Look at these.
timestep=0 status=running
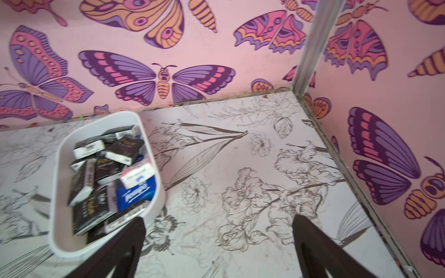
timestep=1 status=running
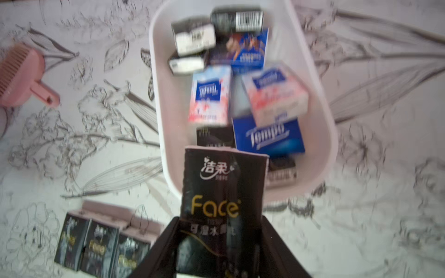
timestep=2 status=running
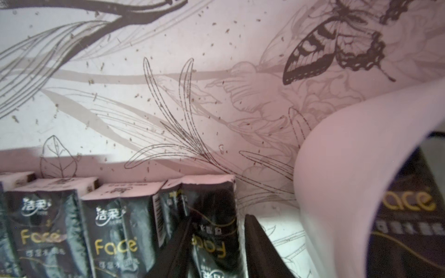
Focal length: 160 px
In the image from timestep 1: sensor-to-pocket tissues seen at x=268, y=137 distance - 0.176 meters
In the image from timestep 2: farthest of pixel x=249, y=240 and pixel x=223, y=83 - Pixel x=223, y=83
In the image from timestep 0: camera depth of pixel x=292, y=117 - 0.398 meters
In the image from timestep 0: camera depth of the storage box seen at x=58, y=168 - 0.285 meters
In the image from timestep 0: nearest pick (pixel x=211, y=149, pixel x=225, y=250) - Pixel x=225, y=250
